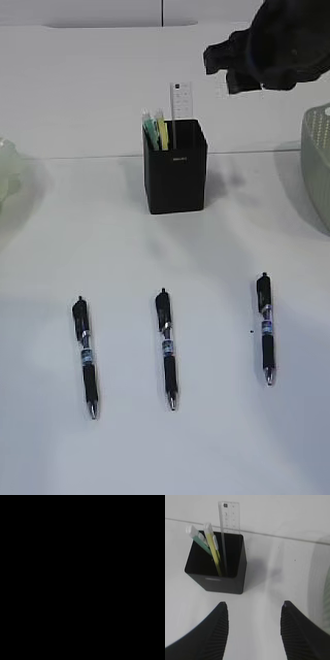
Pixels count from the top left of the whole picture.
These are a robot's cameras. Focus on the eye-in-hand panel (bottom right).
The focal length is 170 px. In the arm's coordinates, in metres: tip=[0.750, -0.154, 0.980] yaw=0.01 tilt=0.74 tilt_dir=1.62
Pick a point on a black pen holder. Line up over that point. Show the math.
Black pen holder: pixel (224, 584)
Spot straight below the gripper: (255, 617)
Offset right in the picture ~ -0.047 m
Offset up in the picture ~ 0.047 m
Picture right, in the arm's axes = (cos(yaw), sin(yaw)) = (cos(0.01), sin(0.01)) = (1.000, 0.010)
Picture up, in the arm's axes = (-sin(yaw), cos(yaw)) = (-0.010, 1.000)
Move = offset right * picture right + offset up * picture up = -0.047 * (1.000, 0.010) + 0.047 * (-0.010, 1.000) = (-0.047, 0.047) m
Goal = tip + move = (0.750, -0.154) + (-0.047, 0.047) = (0.703, -0.107) m
Distance to move = sqrt((-0.047)**2 + 0.047**2) = 0.066 m
Lined up already (within 0.02 m)? 0.066 >= 0.02, so no
